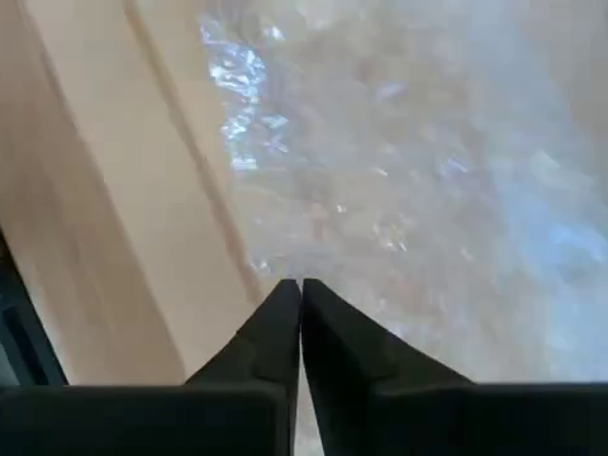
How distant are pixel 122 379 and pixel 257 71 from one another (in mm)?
143

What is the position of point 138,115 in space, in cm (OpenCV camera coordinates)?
(-7.0, -4.7, 16.7)

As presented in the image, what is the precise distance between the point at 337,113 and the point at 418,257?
0.227 ft

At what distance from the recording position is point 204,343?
0.563ft

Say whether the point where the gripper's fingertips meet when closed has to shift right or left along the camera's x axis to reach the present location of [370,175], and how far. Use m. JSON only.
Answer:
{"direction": "right", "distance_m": 0.028}

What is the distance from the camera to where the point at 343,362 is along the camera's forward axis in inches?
2.76

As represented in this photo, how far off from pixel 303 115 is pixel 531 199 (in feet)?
0.33

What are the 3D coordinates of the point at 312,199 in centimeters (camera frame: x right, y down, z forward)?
(0.3, -1.2, 17.4)

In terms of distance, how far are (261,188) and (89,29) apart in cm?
9.9

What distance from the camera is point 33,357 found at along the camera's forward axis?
0.544 feet

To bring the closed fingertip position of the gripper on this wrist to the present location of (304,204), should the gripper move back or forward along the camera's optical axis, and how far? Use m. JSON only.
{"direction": "forward", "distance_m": 0.064}

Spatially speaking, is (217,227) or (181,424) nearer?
(181,424)

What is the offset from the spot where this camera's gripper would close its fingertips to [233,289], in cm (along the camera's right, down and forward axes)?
(-3.0, 0.7, 6.2)

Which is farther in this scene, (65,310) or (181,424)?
(65,310)

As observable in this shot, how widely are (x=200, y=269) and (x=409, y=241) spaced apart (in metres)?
0.09

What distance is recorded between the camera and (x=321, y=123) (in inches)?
6.83

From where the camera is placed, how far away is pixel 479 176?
0.588 feet

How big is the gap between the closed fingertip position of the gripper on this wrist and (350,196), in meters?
0.07

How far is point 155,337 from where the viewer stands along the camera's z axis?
0.557ft

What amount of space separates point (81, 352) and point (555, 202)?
211 millimetres

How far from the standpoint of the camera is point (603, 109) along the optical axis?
0.18m

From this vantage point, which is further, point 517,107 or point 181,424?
point 517,107

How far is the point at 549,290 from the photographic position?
0.18 m

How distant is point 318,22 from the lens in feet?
0.57

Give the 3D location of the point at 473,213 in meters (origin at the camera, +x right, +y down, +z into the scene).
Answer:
(0.070, -0.006, 0.179)
